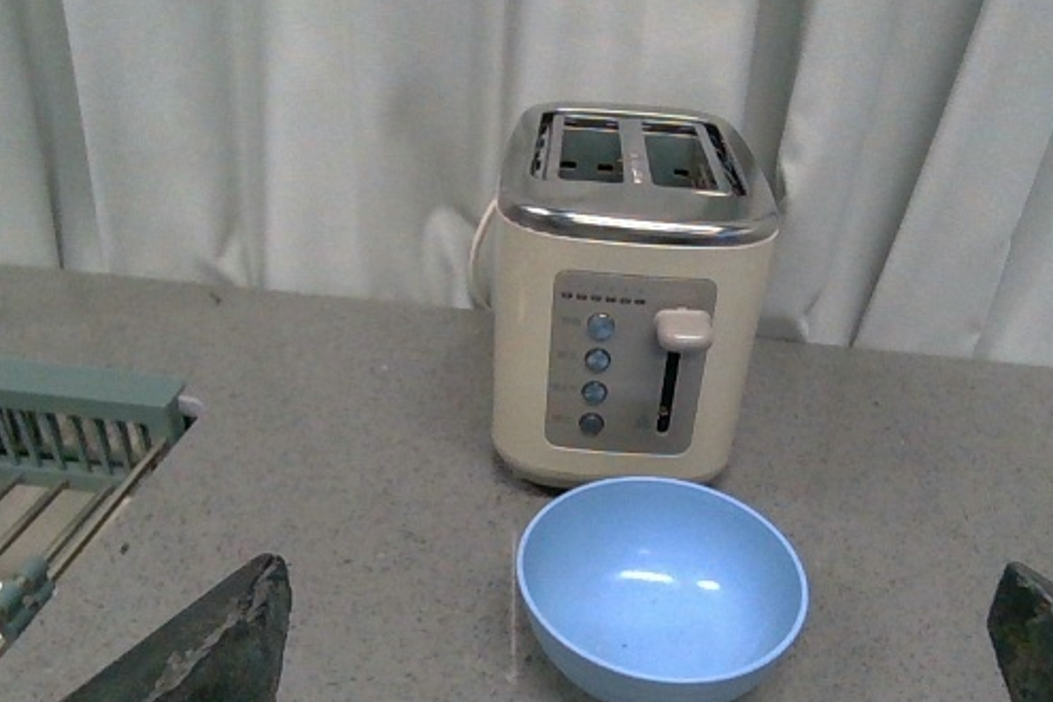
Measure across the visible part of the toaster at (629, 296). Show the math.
Physical size: about 14.3 cm
Endpoints: (494, 293), (760, 300)
Size in the image = sqrt((760 - 494)^2 + (300 - 293)^2) = 266 px
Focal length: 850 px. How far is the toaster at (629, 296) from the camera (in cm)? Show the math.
Depth = focal length * physical size / size in the image = 850 * 14.3 / 266 = 45.7 cm
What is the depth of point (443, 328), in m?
0.714
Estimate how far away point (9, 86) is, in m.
0.678
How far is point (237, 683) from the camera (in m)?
0.085
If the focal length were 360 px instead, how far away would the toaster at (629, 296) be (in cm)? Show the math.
Depth = focal length * physical size / size in the image = 360 * 14.3 / 266 = 19.4 cm
